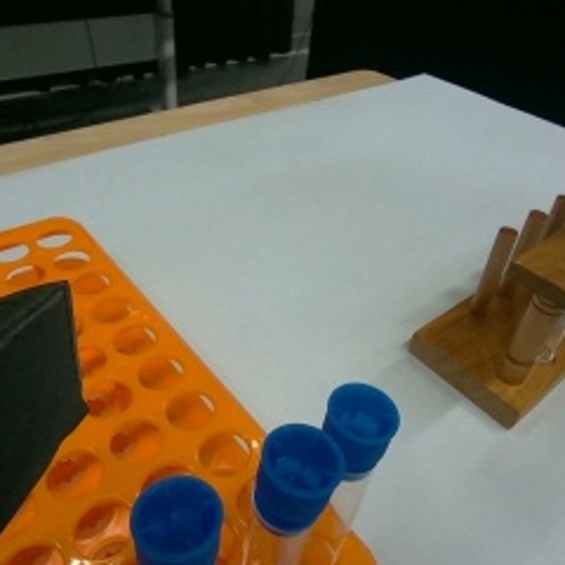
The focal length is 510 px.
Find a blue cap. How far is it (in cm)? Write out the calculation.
Position in the image: (175, 521)
Endpoints: (130, 520), (222, 520)
Apparent size = 222 - 130 = 92 px
Physical size ≈ 1.6 cm
Distance = focal length × physical size / apparent size = 510 × 1.6 / 92 = 8.9 cm
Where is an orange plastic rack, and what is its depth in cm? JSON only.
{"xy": [168, 427], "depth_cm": 18.6}
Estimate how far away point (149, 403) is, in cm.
19.3
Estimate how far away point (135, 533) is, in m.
0.086
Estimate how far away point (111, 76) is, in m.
2.232
